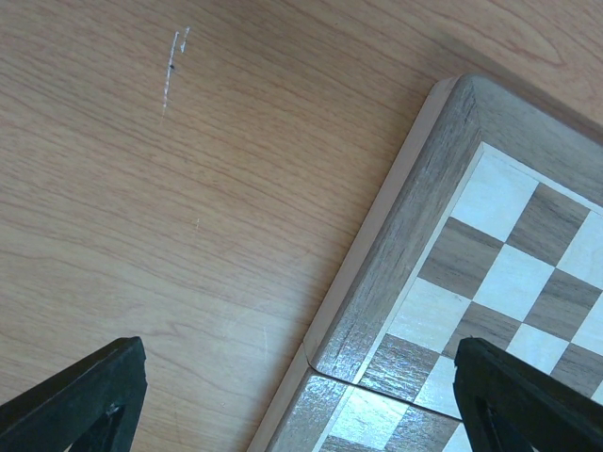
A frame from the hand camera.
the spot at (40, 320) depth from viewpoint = 0.172 m
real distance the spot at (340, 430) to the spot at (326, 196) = 0.113 m
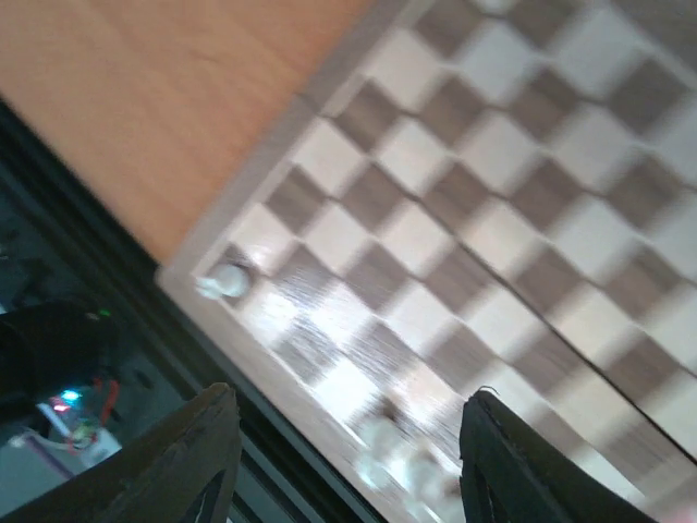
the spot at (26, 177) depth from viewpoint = 0.311 m
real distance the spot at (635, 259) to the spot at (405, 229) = 0.109 m
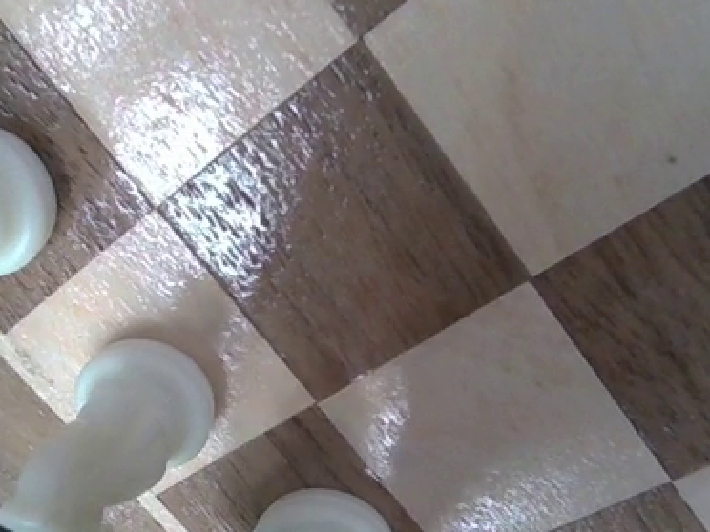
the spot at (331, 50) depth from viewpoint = 0.077 m
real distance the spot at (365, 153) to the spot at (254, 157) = 0.012 m
